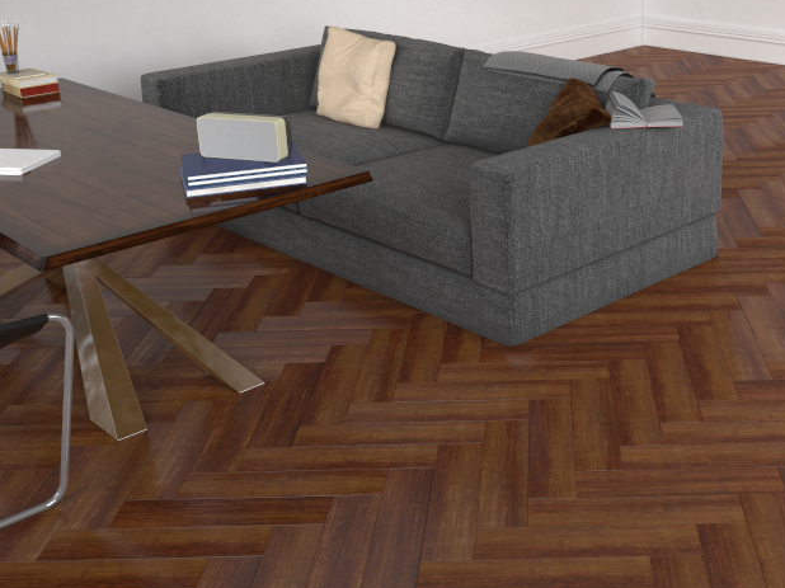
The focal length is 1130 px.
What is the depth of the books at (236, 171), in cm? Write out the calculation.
Edge pixels: (181, 172), (307, 170)
Physical size ≈ 38.1 cm
Apparent size = √((307 − 181)² + (172 − 170)²) = 126 px
Distance from the camera = focal length × physical size ÷ apparent size = 1130 × 38.1 ÷ 126 = 341.7 cm
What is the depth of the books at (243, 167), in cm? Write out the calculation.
Edge pixels: (182, 168), (305, 161)
Physical size ≈ 37.4 cm
Apparent size = √((305 − 182)² + (168 − 161)²) = 123 px
Distance from the camera = focal length × physical size ÷ apparent size = 1130 × 37.4 ÷ 123 = 343.6 cm
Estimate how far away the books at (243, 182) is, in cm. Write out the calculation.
Edge pixels: (182, 182), (307, 168)
Physical size ≈ 38.1 cm
Apparent size = √((307 − 182)² + (182 − 168)²) = 126 px
Distance from the camera = focal length × physical size ÷ apparent size = 1130 × 38.1 ÷ 126 = 341.7 cm
